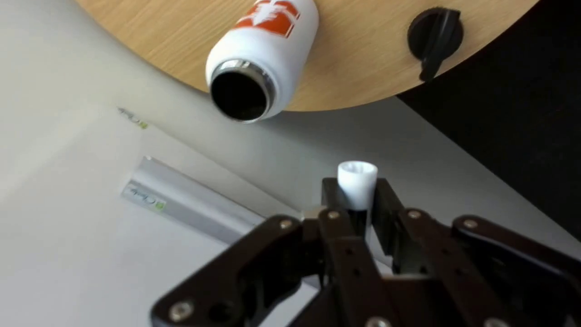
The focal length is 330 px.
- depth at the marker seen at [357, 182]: 15.2 cm
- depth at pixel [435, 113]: 139.5 cm
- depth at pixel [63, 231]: 35.7 cm
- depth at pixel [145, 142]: 48.1 cm
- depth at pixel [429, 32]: 43.4 cm
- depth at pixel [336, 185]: 15.6 cm
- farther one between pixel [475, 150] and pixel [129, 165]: Pixel [475, 150]
